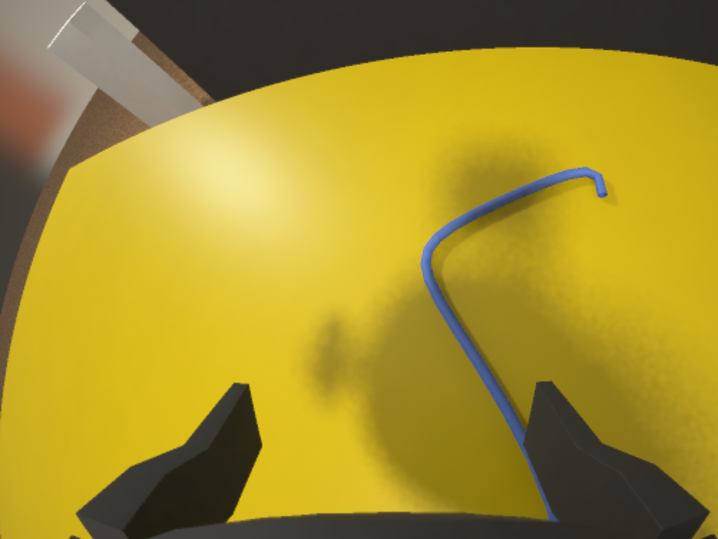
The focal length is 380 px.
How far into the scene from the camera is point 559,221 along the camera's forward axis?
14.2 centimetres

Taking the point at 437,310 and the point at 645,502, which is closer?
the point at 645,502

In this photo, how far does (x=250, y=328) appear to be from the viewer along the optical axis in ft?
0.626

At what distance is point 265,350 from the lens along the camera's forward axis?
0.182m

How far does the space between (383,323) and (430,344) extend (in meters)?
0.023

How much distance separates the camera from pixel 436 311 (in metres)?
0.152

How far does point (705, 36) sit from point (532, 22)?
0.271 m

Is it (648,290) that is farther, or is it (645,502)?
(648,290)

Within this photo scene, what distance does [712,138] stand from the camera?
11.8cm

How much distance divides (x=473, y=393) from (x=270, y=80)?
2.442 ft

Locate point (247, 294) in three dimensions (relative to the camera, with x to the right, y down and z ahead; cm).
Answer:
(-6.1, 1.3, 20.0)

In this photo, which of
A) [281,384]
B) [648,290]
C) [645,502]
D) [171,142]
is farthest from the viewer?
[171,142]

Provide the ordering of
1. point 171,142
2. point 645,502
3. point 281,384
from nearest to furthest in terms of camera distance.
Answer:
point 645,502
point 281,384
point 171,142

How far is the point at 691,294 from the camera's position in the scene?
10.7cm

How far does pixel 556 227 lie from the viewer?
0.142 metres

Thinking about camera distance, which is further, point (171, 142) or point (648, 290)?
point (171, 142)

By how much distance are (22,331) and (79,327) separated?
0.249m

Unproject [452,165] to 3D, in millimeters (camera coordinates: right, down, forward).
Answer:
(44, -51, 174)

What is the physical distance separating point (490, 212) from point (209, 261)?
16.6 cm

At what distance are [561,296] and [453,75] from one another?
5.58 inches

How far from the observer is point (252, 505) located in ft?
0.507

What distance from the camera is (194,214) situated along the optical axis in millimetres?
251

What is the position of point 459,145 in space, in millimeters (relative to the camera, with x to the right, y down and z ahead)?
(49, -62, 176)
